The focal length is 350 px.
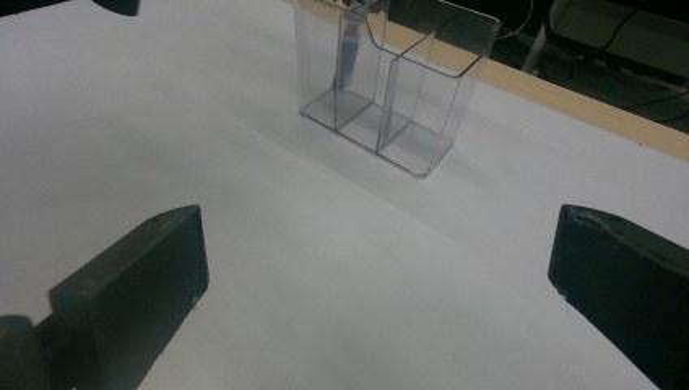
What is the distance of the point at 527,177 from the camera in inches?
10.78

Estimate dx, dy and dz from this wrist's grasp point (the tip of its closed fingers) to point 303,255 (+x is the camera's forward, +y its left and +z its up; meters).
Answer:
(0.104, 0.034, -0.031)

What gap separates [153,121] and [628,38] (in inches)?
62.30

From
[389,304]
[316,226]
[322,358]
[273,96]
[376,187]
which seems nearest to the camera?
[322,358]

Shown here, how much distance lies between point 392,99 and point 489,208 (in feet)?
0.340

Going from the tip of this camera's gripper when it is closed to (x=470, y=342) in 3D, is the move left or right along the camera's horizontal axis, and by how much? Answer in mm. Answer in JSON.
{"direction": "right", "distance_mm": 59}

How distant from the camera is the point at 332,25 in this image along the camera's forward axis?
23.0cm

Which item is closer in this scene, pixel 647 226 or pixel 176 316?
pixel 176 316

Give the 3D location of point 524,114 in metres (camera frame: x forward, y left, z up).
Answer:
(0.328, -0.168, 0.074)

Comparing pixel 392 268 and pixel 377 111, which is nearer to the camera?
pixel 392 268

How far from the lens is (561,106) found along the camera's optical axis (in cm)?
38.4

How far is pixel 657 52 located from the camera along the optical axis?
121.4cm

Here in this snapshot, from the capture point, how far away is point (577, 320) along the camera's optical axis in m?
0.200

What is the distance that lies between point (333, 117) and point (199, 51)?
0.621 feet

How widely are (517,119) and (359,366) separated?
0.857ft

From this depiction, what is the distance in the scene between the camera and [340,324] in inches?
7.49

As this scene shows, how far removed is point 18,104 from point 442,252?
1.185 feet

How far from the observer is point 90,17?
0.404 m

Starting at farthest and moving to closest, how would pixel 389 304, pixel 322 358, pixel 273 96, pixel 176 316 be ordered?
pixel 273 96 > pixel 389 304 > pixel 322 358 > pixel 176 316

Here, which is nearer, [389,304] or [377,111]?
[389,304]

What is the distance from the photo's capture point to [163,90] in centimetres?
32.1

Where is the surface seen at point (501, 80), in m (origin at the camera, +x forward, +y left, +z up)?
(0.412, -0.184, 0.134)

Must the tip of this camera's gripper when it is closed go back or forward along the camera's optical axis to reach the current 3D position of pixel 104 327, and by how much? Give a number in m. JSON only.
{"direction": "back", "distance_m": 0.056}

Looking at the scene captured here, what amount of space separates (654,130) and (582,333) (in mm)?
291

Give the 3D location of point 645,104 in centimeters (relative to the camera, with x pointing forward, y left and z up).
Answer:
(146.9, -126.6, 37.5)

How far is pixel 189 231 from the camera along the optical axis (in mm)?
81

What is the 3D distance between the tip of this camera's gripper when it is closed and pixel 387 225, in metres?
0.127
